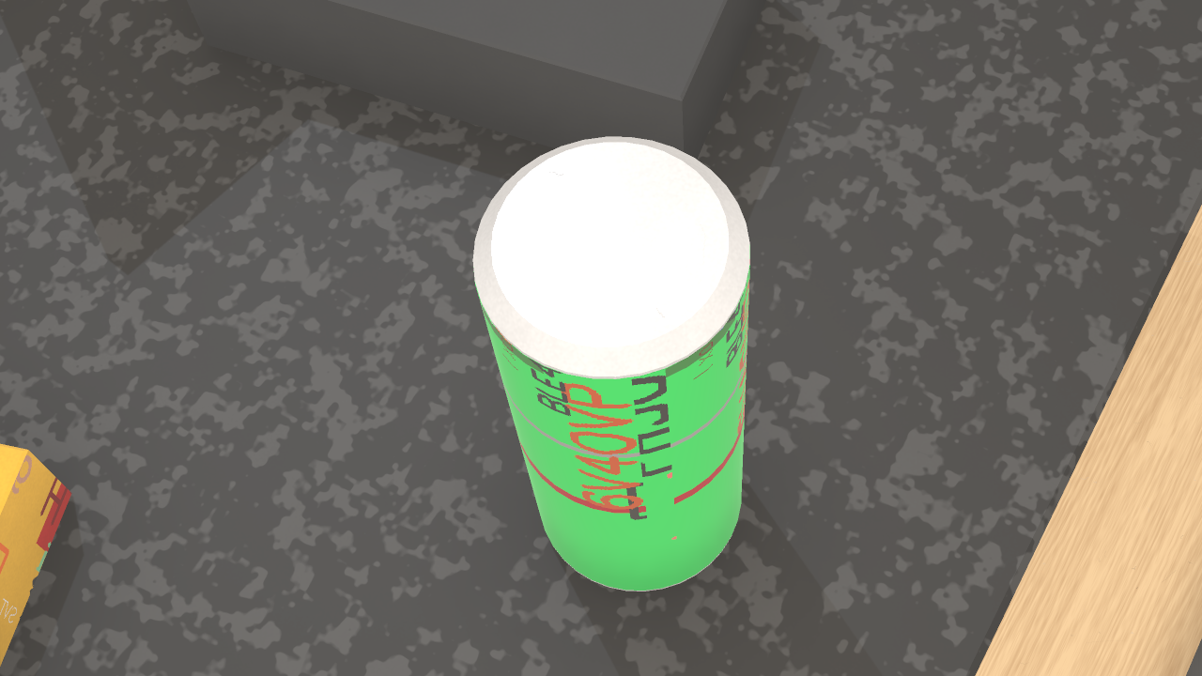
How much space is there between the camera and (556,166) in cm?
30.4

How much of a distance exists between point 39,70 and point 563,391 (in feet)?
0.906

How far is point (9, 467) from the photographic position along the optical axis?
39.6cm

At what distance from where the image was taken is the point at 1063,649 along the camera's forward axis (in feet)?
3.668

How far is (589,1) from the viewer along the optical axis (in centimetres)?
43.6

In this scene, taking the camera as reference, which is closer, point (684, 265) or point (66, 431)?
point (684, 265)

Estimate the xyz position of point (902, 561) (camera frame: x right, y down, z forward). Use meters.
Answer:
(0.077, 0.057, 0.402)

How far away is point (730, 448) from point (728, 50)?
152 mm

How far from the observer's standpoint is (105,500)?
42.5 centimetres

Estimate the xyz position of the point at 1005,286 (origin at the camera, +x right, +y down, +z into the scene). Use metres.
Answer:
(0.112, -0.014, 0.437)

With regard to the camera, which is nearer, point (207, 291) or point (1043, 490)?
point (1043, 490)

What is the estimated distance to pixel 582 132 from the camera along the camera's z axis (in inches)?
17.83

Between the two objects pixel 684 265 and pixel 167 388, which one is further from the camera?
pixel 167 388

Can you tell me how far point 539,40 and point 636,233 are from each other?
15.0 centimetres

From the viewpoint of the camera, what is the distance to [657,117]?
431 mm

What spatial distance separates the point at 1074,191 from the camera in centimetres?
44.9

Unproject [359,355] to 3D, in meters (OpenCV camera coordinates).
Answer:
(-0.068, 0.005, 0.440)

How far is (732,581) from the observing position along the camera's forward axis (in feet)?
1.322

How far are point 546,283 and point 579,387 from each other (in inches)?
0.81

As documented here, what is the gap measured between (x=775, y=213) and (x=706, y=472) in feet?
0.422

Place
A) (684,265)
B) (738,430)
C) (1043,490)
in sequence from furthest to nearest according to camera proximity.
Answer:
(1043,490)
(738,430)
(684,265)

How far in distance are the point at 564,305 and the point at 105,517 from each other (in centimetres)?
19.1

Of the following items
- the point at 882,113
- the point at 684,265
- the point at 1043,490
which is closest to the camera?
the point at 684,265
